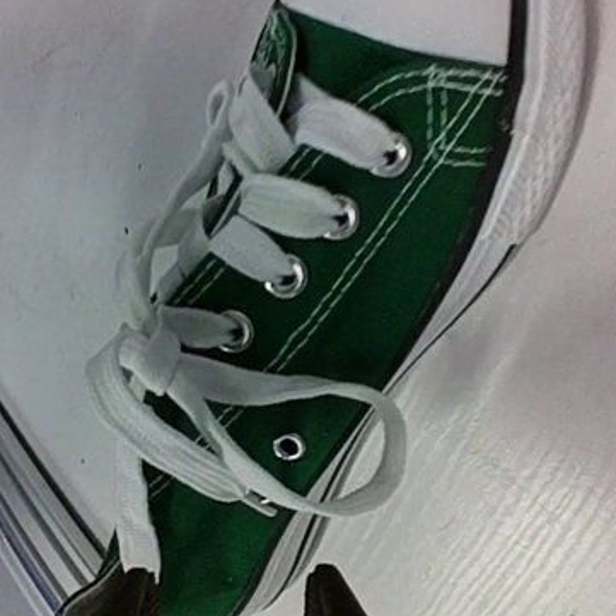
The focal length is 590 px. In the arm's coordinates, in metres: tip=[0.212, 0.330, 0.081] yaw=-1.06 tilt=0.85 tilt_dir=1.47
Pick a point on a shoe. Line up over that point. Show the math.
Shoe: at (384, 154)
Where the gripper would land: (393, 499)
Error right in the picture ≈ 0.005 m
Error up in the picture ≈ 0.079 m
Picture right, in the arm's axes = (cos(yaw), sin(yaw)) = (cos(-1.06), sin(-1.06)) = (0.489, -0.872)
Picture up, in the arm's axes = (-sin(yaw), cos(yaw)) = (0.872, 0.489)
Move = error right * picture right + error up * picture up = 0.005 * (0.489, -0.872) + 0.079 * (0.872, 0.489) = (0.071, 0.034) m
New position = tip + move = (0.212, 0.330) + (0.071, 0.034) = (0.283, 0.364) m
Length of the move = sqrt(0.071^2 + 0.034^2) = 0.079 m
Lined up already (within 0.02 m)? 0.079 >= 0.02, so no
